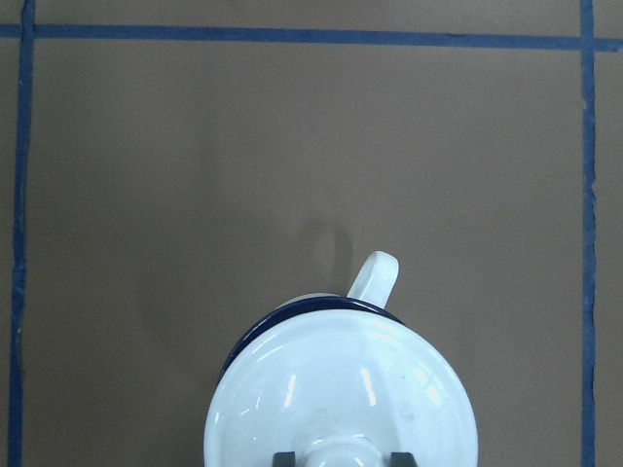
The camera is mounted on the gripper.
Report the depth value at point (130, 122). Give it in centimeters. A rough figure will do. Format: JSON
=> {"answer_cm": 34}
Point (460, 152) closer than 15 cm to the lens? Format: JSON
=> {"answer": false}
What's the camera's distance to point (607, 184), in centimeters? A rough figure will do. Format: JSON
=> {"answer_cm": 34}
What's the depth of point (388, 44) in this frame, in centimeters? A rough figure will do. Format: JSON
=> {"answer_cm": 34}
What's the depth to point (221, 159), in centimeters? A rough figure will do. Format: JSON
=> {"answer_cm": 34}
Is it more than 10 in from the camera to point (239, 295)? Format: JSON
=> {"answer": true}
